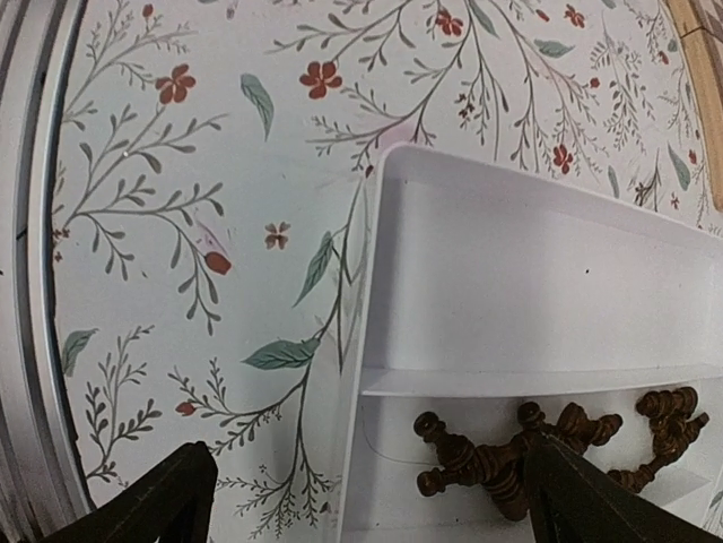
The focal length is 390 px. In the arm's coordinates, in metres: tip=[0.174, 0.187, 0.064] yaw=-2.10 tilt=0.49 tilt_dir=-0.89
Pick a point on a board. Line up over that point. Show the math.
Board: at (508, 283)
Where the gripper would land: (341, 401)
Offset right in the picture ≈ 0.075 m
Offset up in the picture ≈ 0.046 m
Picture right, in the arm's axes = (cos(yaw), sin(yaw)) = (cos(-2.10), sin(-2.10)) = (-0.505, -0.863)
Picture up, in the arm's axes = (-sin(yaw), cos(yaw)) = (0.863, -0.505)
Move = offset right · picture right + offset up · picture up = 0.075 · (-0.505, -0.863) + 0.046 · (0.863, -0.505) = (0.002, -0.088) m
Goal = tip + move = (0.174, 0.187) + (0.002, -0.088) = (0.176, 0.099) m
Distance to move = √(0.002² + (-0.088)²) = 0.088 m
Lined up before moving (within 0.02 m)? 0.088 ≥ 0.02, so no
